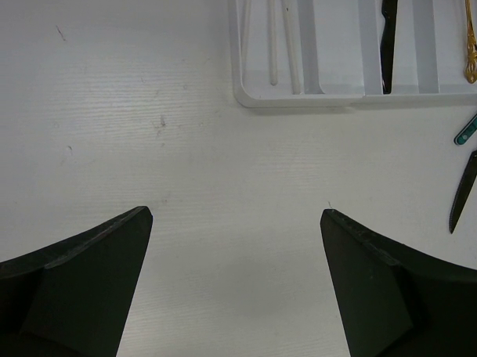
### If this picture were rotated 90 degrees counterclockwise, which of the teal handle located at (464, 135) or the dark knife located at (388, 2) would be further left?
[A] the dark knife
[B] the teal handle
[A]

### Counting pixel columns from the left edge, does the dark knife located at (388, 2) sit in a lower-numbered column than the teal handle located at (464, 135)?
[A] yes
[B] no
[A]

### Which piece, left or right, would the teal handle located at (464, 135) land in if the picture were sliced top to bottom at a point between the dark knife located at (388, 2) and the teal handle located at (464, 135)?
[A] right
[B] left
[A]

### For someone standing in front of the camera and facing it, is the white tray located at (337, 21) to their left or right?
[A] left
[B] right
[A]

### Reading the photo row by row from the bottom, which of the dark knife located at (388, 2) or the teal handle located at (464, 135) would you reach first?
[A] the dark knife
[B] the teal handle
[B]

